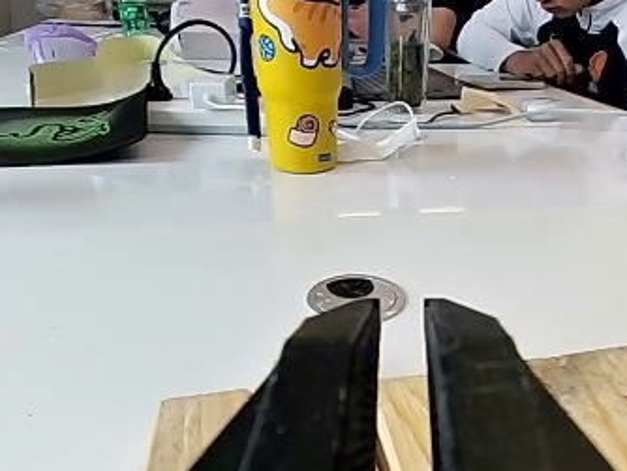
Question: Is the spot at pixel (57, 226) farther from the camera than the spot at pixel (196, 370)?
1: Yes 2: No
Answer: 1

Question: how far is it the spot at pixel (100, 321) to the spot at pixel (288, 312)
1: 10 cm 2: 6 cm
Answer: 1

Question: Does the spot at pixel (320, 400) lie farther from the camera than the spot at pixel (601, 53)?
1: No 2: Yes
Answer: 1

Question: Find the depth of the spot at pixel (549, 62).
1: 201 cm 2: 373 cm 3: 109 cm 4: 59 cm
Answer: 3

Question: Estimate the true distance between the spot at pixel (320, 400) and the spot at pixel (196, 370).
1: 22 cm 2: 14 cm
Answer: 1

